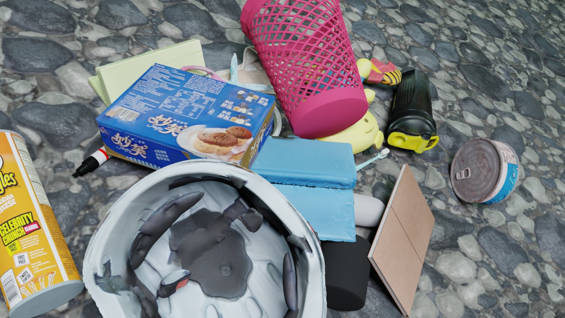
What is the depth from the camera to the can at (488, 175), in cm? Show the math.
Edges: (449, 171), (518, 170)
True size across the view ~ 13.5 cm
Size in the image = sqrt((518 - 449)**2 + (171 - 170)**2) = 69 px
Focal length ~ 410 px
Depth = focal length * true size / size in the image = 410 * 13.5 / 69 = 80.2 cm
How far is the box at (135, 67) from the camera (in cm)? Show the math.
Edges: (92, 89), (201, 44)
True size across the view ~ 19.9 cm
Size in the image = sqrt((201 - 92)**2 + (89 - 44)**2) = 118 px
Depth = focal length * true size / size in the image = 410 * 19.9 / 118 = 69.1 cm
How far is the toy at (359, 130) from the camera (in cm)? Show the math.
Edges: (368, 59), (327, 141)
True size across the view ~ 17.7 cm
Size in the image = sqrt((368 - 327)**2 + (141 - 59)**2) = 92 px
Depth = focal length * true size / size in the image = 410 * 17.7 / 92 = 78.9 cm
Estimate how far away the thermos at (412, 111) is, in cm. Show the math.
Edges: (405, 71), (420, 154)
True size across the view ~ 17.8 cm
Size in the image = sqrt((420 - 405)**2 + (154 - 71)**2) = 84 px
Depth = focal length * true size / size in the image = 410 * 17.8 / 84 = 86.9 cm
